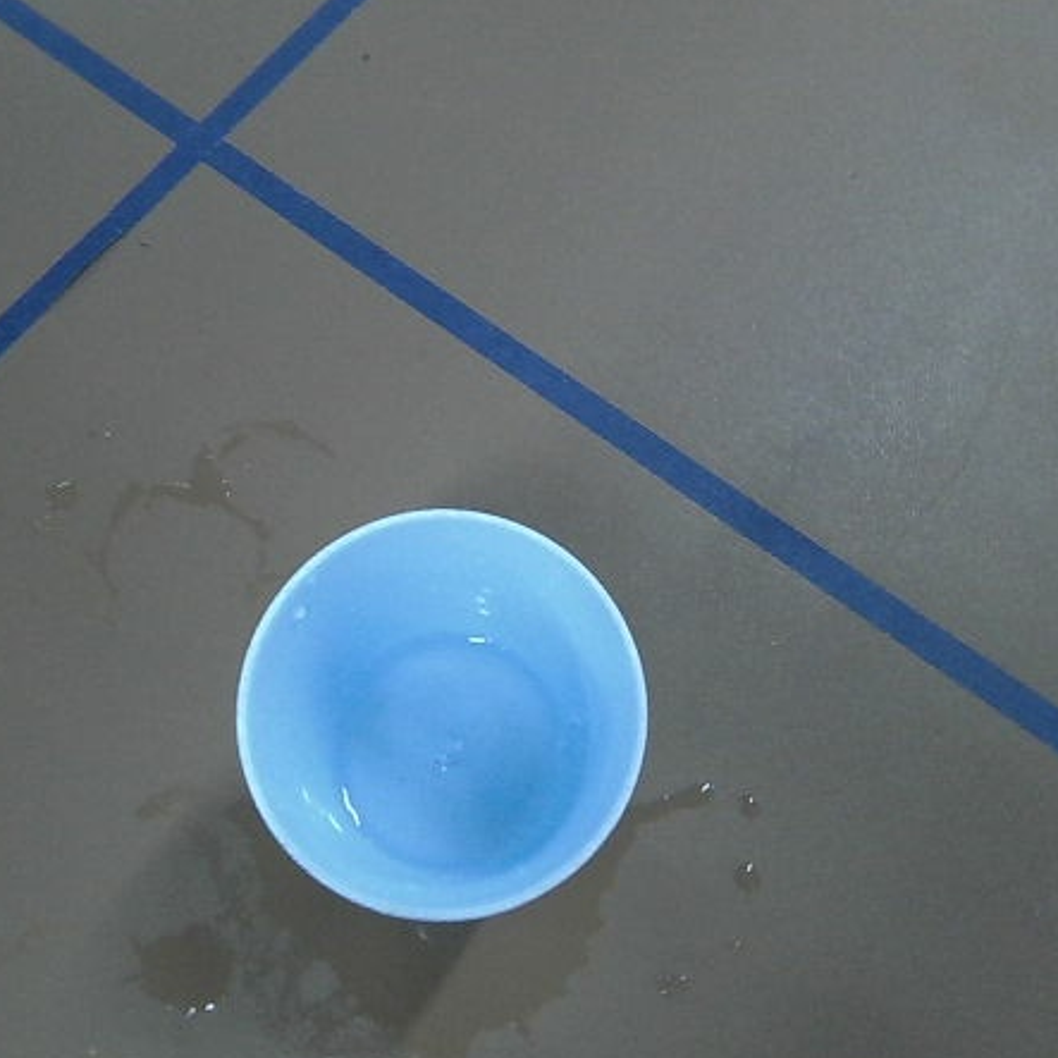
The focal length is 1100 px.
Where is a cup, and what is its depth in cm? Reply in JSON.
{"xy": [440, 696], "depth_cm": 28.2}
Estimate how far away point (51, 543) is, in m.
0.307
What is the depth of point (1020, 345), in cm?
31.3
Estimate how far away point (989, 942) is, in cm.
26.7
